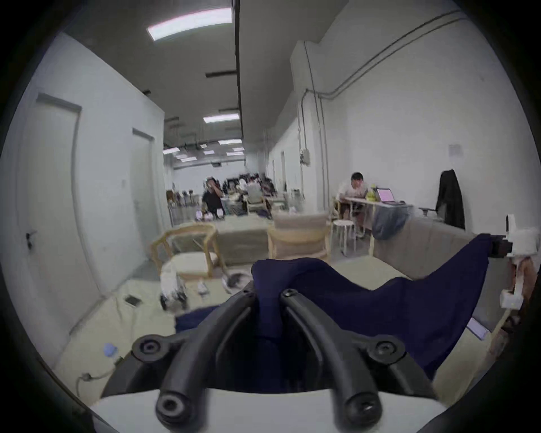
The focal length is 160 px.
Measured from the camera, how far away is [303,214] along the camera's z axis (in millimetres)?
1123

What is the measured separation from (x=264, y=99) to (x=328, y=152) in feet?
15.58

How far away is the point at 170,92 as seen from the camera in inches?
165.63

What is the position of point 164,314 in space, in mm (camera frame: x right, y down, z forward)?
(-546, 502, 609)

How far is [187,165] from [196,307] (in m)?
7.70

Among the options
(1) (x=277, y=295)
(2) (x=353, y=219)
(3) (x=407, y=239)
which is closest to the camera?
(1) (x=277, y=295)

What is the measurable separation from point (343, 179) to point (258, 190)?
8.022ft

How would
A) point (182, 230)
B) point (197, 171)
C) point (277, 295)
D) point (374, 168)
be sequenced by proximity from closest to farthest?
point (277, 295) < point (182, 230) < point (374, 168) < point (197, 171)

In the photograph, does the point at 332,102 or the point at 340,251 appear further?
the point at 332,102

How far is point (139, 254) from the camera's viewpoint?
80.77 inches

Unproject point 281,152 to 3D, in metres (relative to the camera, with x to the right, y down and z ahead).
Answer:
(0.434, -2.684, 6.294)

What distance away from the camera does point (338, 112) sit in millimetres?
3079

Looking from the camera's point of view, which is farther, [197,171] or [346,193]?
[197,171]

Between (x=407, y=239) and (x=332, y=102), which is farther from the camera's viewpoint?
(x=332, y=102)

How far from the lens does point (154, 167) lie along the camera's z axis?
2.68 meters

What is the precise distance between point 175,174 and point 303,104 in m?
6.30

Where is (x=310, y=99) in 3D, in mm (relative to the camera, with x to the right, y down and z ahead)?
(980, -2903, 3187)

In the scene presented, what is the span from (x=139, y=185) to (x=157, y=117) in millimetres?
1638

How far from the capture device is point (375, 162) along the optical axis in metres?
2.34

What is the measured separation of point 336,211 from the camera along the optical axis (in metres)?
2.98

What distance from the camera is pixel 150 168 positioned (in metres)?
2.58

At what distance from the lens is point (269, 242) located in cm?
138.2

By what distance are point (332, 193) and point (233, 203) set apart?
3.16 metres
